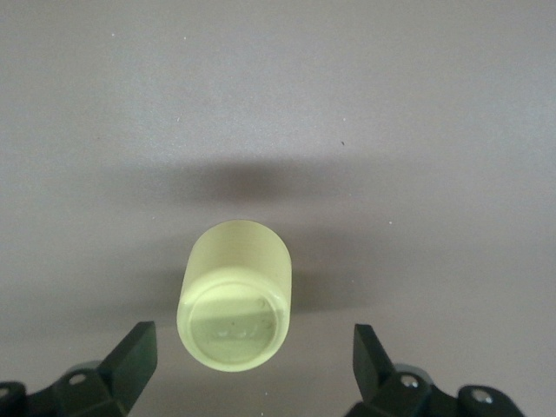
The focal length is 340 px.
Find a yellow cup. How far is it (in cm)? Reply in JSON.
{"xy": [237, 295], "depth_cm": 16.5}
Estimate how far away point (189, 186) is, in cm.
23.7
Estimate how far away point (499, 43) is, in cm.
24.0
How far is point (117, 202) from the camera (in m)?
0.235
